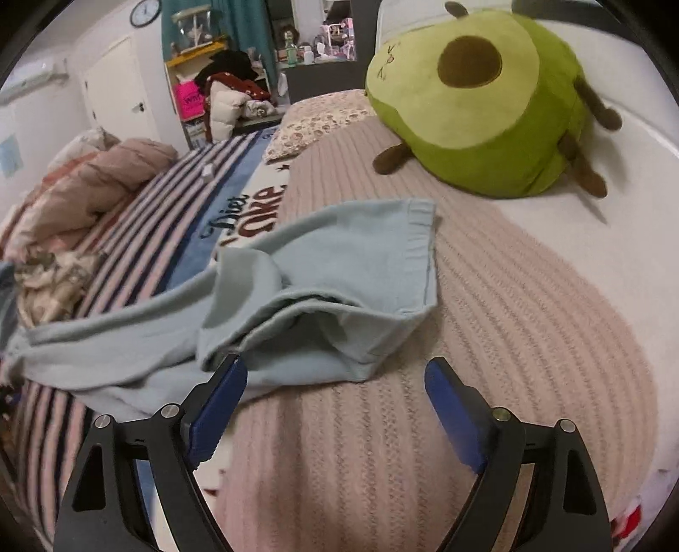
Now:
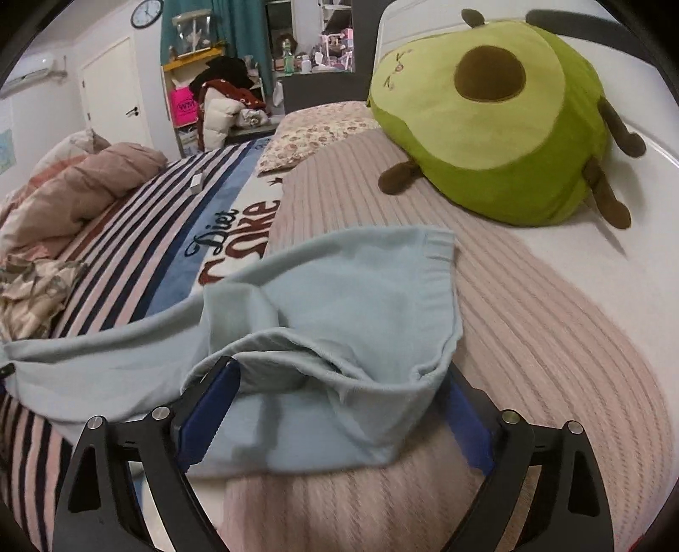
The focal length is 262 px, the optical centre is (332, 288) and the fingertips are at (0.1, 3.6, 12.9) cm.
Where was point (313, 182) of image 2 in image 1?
[316, 167]
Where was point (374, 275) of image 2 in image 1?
[365, 239]
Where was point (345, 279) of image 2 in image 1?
[341, 243]
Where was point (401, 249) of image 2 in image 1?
[388, 217]
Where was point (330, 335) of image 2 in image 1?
[328, 287]
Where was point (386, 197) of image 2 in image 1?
[380, 177]
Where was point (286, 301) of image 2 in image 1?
[291, 264]
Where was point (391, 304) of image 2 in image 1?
[379, 261]
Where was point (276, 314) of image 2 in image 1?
[282, 277]
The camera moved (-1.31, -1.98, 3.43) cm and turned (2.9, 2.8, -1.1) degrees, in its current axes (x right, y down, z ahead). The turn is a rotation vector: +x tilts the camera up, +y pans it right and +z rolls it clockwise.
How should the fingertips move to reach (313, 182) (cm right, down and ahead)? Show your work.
In image 1: (316, 167)
Lens distortion: small
Corrected for the turn = (316, 167) rotated by (-2.9, -2.8, 1.1) degrees = (306, 182)
Disparity in x = 306 - 313 = -7 px, too small to triangulate
Depth ≈ 32.8 cm
Right of the camera ≈ -2.5 cm
Down from the camera ≈ -14.1 cm
From the fingertips = (right, down, depth) - fingertips = (-2.5, -14.1, 32.8) - (0.1, 3.6, 12.9) = (-2.6, -17.7, 19.9) cm
Would closing now pinch that exact spot? no
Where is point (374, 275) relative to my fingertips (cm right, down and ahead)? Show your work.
In image 1: (365, 239)
Lens distortion: small
Corrected for the turn = (365, 239) rotated by (-2.9, -2.8, 1.1) degrees = (353, 253)
Disparity in y = 253 - 275 = -22 px
Pixels from centre = 253 - 288 = -35 px
Depth = (focal length × move down - pixels from centre × move ahead) / disparity = (262 × (-1.98) - (-35) × 3.43) / (-22) = (-518.76 - (-120.05)) / (-22) = -398.71 / (-22) = 18.1 cm
Right of the camera = (x - centre x) × depth / focal length = (374 - 332) × 18.1 / 262 = 2.9 cm
Down from the camera = (y - centre y) × depth / focal length = (275 - 288) × 18.1 / 262 = -0.9 cm
From the fingertips = (right, down, depth) - fingertips = (2.9, -0.9, 18.1) - (0.1, 3.6, 12.9) = (2.8, -4.5, 5.2) cm
Would closing now pinch that exact spot? no
